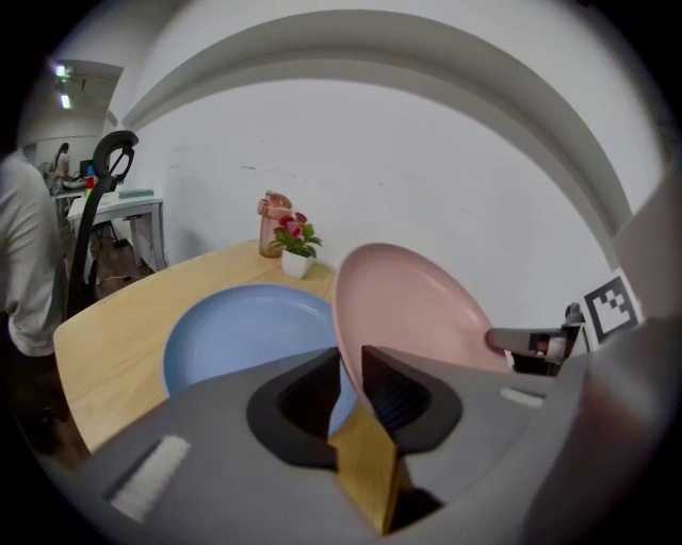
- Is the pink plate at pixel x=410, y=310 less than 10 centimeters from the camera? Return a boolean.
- False
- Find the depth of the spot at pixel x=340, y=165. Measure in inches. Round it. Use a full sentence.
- The camera is separated from the spot at pixel x=340, y=165 by 16 inches.
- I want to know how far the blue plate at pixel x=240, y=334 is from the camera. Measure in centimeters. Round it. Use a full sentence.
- Along the camera's viewing axis, the blue plate at pixel x=240, y=334 is 20 centimeters out.
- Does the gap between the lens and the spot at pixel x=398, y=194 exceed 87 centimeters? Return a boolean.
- False
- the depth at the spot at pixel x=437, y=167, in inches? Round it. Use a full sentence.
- The estimated depth of the spot at pixel x=437, y=167 from the camera is 14 inches.
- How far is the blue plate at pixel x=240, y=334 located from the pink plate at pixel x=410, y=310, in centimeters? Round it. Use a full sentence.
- The 3D distance between the blue plate at pixel x=240, y=334 and the pink plate at pixel x=410, y=310 comes to 24 centimeters.
